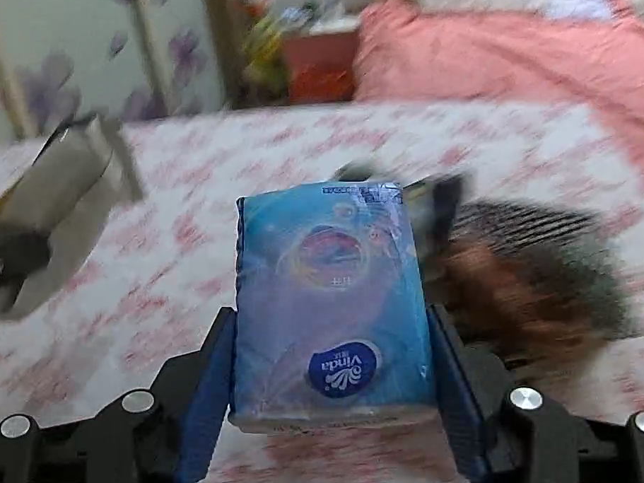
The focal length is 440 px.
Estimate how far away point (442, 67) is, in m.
1.366
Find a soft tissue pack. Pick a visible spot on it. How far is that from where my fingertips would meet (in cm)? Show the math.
Where the fingertips would meet: at (340, 329), depth ≈ 12.9 cm
Soft tissue pack: at (333, 329), depth ≈ 10.6 cm
Ahead = object depth - fingertip depth = 10.6 - 12.9 = -2.3 cm
Right of the fingertips ≈ -0.2 cm
Down from the fingertips ≈ -0.7 cm
Straight-line distance = √(ahead² + right² + down²) = √((-2.3)² + (-0.2)² + (-0.7)²) = 2.4 cm
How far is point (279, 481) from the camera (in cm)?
18.4
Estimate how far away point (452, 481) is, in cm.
17.6
